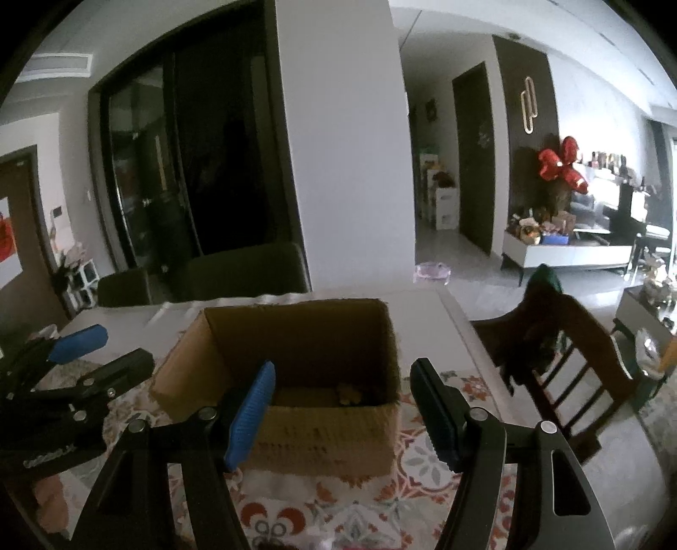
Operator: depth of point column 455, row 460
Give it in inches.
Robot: 2.4 inches
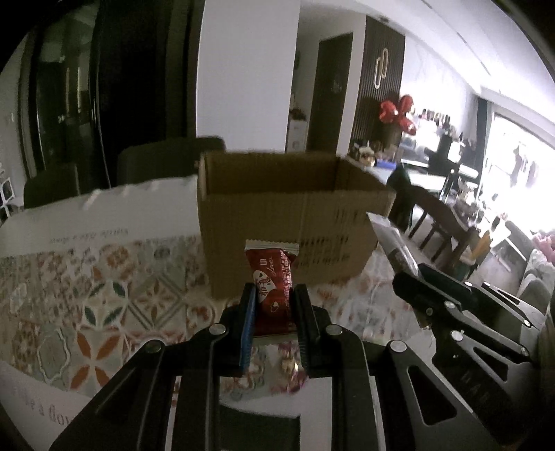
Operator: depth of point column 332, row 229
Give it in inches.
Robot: 9.3 inches
